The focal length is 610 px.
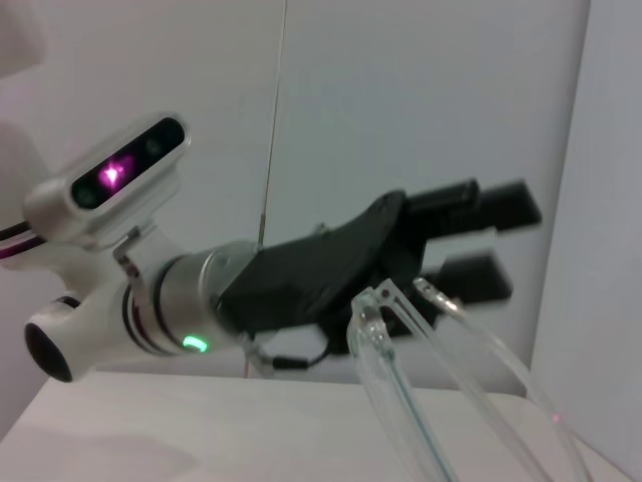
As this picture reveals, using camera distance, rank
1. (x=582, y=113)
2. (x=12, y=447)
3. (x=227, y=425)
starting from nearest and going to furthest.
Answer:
(x=12, y=447)
(x=227, y=425)
(x=582, y=113)

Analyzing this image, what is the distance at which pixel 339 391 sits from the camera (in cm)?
73.6

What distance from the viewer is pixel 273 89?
689 millimetres

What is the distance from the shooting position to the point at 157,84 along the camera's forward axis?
0.665 metres

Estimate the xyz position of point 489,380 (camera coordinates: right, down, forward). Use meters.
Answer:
(0.210, 0.179, 0.795)

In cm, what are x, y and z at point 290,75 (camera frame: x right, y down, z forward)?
(-4.3, -18.9, 68.9)

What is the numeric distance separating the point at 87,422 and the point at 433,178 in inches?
18.19

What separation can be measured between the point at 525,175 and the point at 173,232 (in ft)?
1.420

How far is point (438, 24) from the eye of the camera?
2.334 ft

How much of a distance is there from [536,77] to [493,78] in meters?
0.055

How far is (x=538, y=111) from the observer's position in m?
0.749

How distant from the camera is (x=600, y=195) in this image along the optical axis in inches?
26.94

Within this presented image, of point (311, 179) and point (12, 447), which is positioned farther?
point (311, 179)

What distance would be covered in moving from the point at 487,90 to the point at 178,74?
0.361 meters

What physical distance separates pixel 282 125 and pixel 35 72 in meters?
0.263

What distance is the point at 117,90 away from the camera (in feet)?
2.162

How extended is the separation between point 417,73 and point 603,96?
0.210m

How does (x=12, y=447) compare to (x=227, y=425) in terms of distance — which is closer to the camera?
(x=12, y=447)

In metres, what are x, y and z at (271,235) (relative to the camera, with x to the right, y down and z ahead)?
(-0.067, -0.008, 0.713)

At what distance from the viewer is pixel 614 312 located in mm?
646

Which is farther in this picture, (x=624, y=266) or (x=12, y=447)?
(x=624, y=266)

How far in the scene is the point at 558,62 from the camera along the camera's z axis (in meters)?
0.743

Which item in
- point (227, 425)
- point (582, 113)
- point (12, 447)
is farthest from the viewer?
point (582, 113)
